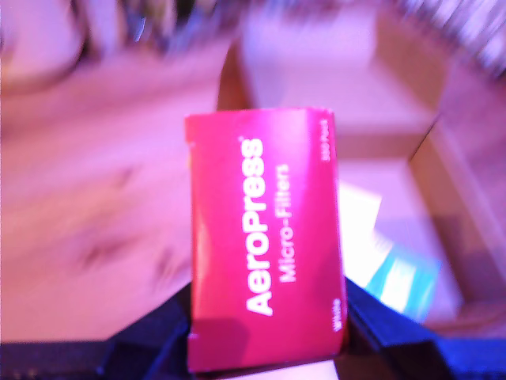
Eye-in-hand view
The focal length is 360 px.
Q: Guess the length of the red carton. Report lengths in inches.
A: About 2.3 in, I think.
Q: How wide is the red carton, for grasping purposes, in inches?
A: Close to 1.4 in.
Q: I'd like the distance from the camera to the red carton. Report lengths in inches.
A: Roughly 3.2 in from the viewpoint.
